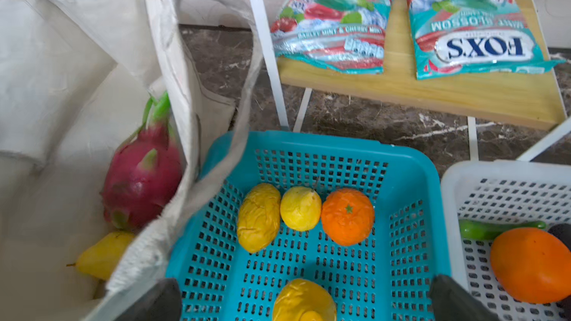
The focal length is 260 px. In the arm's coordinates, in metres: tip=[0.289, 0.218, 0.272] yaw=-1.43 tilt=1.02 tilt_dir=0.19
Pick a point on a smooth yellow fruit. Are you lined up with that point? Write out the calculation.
Smooth yellow fruit: pixel (304, 310)
Going straight down, the gripper lands at: (317, 304)
Error right in the picture ≈ -0.013 m
Error up in the picture ≈ -0.004 m
Picture right, in the arm's axes = (cos(yaw), sin(yaw)) = (cos(-1.43), sin(-1.43)) = (0.140, -0.990)
Picture up, in the arm's axes = (-sin(yaw), cos(yaw)) = (0.990, 0.140)
Move = error right · picture right + error up · picture up = -0.013 · (0.140, -0.990) + (-0.004) · (0.990, 0.140) = (-0.006, 0.012) m
Target = tip + move = (0.289, 0.218) + (-0.006, 0.012) = (0.283, 0.230) m
Distance to move = √((-0.006)² + 0.012²) = 0.013 m
Lined up (within 0.02 m)? 0.013 < 0.02, so yes
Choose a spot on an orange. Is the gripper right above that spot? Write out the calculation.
Orange: pixel (348, 214)
Going straight down, the gripper lands at: (317, 304)
Error right in the picture ≈ 0.040 m
Error up in the picture ≈ 0.089 m
Picture right, in the arm's axes = (cos(yaw), sin(yaw)) = (cos(-1.43), sin(-1.43)) = (0.140, -0.990)
Picture up, in the arm's axes = (-sin(yaw), cos(yaw)) = (0.990, 0.140)
Move = error right · picture right + error up · picture up = 0.040 · (0.140, -0.990) + 0.089 · (0.990, 0.140) = (0.094, -0.027) m
Target = tip + move = (0.289, 0.218) + (0.094, -0.027) = (0.383, 0.191) m
Distance to move = √(0.094² + (-0.027)²) = 0.098 m
Lined up (within 0.02 m)? 0.098 ≥ 0.02, so no
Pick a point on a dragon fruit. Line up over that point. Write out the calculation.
Dragon fruit: pixel (146, 170)
Going straight down, the gripper lands at: (317, 304)
Error right in the picture ≈ -0.211 m
Error up in the picture ≈ 0.137 m
Picture right, in the arm's axes = (cos(yaw), sin(yaw)) = (cos(-1.43), sin(-1.43)) = (0.140, -0.990)
Picture up, in the arm's axes = (-sin(yaw), cos(yaw)) = (0.990, 0.140)
Move = error right · picture right + error up · picture up = -0.211 · (0.140, -0.990) + 0.137 · (0.990, 0.140) = (0.106, 0.228) m
Target = tip + move = (0.289, 0.218) + (0.106, 0.228) = (0.395, 0.446) m
Distance to move = √(0.106² + 0.228²) = 0.251 m
Lined up to begin with (within 0.02 m)? 0.251 ≥ 0.02, so no
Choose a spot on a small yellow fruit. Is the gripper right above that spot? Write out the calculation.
Small yellow fruit: pixel (299, 204)
Going straight down, the gripper lands at: (317, 304)
Error right in the picture ≈ -0.019 m
Error up in the picture ≈ 0.101 m
Picture right, in the arm's axes = (cos(yaw), sin(yaw)) = (cos(-1.43), sin(-1.43)) = (0.140, -0.990)
Picture up, in the arm's axes = (-sin(yaw), cos(yaw)) = (0.990, 0.140)
Move = error right · picture right + error up · picture up = -0.019 · (0.140, -0.990) + 0.101 · (0.990, 0.140) = (0.097, 0.033) m
Target = tip + move = (0.289, 0.218) + (0.097, 0.033) = (0.386, 0.251) m
Distance to move = √(0.097² + 0.033²) = 0.102 m
Lined up (within 0.02 m)? 0.102 ≥ 0.02, so no
